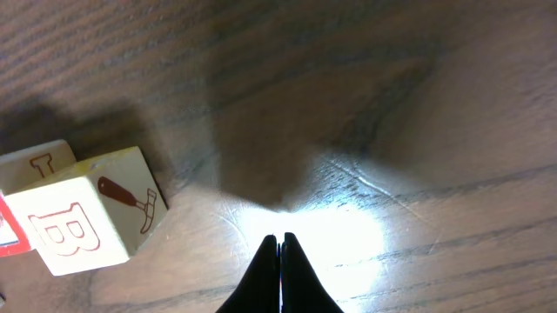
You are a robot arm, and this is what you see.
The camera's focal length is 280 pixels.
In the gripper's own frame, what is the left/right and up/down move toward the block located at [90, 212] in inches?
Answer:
2.2 inches to the left, then 0.8 inches up
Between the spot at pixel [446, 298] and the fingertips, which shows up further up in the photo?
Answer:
the fingertips
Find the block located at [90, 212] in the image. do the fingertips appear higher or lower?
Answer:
lower
